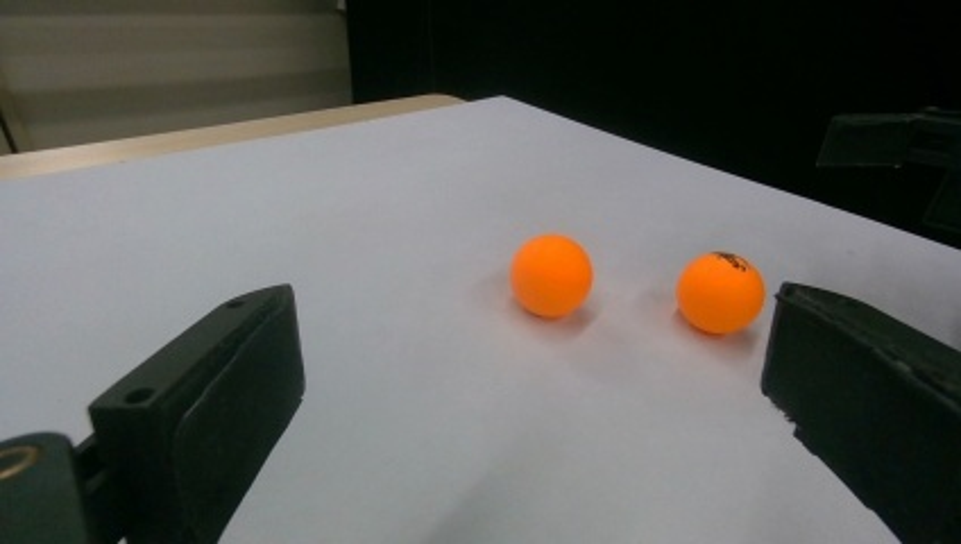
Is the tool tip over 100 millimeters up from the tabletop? No
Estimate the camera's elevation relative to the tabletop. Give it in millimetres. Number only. 151
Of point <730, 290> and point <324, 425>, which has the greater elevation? point <730, 290>
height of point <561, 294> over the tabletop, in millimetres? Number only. 21
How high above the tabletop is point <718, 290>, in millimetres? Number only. 31
